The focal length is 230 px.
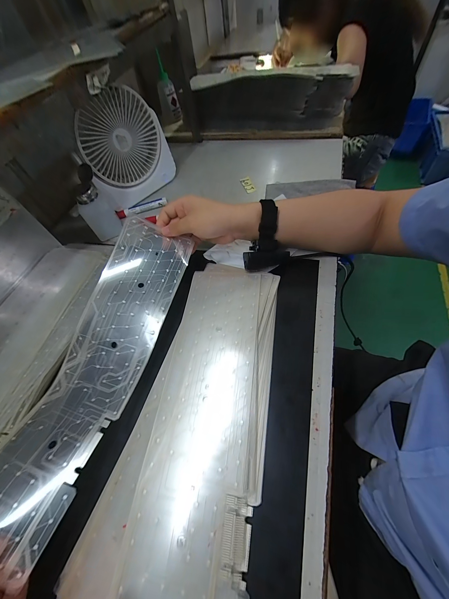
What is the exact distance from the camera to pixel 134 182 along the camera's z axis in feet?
1.687

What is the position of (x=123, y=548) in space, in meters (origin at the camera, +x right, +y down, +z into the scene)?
(-0.097, 0.239, 0.218)

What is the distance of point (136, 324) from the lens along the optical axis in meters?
0.320

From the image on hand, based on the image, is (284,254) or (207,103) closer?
(284,254)

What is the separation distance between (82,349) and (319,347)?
324 millimetres

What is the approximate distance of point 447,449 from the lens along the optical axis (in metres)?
0.271

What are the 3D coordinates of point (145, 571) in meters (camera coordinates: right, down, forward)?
(-0.071, 0.246, 0.206)

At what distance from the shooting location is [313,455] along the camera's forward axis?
0.247 m

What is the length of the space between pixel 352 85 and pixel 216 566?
933 mm

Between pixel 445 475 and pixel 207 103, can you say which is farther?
pixel 207 103

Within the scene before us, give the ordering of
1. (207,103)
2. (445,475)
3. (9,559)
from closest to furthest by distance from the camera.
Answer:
1. (9,559)
2. (445,475)
3. (207,103)

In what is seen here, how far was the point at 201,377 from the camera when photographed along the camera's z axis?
29.0 centimetres

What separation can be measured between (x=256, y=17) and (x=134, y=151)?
122.3cm

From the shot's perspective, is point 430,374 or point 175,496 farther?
point 430,374

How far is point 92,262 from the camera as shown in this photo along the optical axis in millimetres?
393

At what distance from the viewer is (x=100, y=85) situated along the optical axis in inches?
12.61

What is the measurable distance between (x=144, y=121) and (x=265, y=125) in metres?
0.360

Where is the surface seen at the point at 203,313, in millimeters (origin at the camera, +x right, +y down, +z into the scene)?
(-31, 21, 342)

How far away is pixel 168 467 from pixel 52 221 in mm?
635

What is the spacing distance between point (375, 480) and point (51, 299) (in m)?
0.574

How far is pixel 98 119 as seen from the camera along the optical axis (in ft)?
1.331

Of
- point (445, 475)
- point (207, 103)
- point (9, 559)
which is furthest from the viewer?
point (207, 103)

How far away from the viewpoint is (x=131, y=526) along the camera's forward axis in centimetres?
22.7
